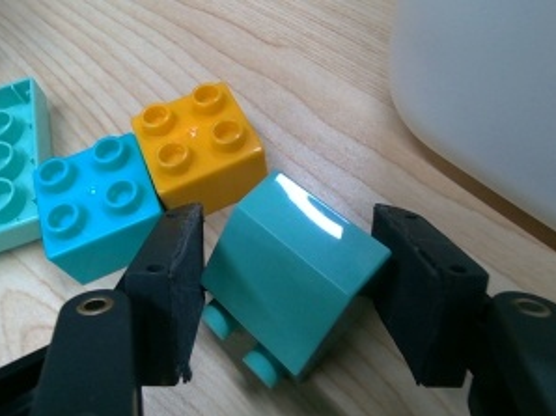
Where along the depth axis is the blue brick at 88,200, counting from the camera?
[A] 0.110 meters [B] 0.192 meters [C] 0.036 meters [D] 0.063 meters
[A]
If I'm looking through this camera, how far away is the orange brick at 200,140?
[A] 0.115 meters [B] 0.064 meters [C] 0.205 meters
[A]
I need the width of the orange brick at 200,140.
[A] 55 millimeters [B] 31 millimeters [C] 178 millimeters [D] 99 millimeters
[B]
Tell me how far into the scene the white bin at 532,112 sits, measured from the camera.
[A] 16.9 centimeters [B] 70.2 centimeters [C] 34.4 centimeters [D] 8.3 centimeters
[D]
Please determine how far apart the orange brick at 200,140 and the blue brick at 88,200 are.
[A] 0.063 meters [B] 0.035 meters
[B]
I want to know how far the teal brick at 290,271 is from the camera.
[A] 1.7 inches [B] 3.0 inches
[B]
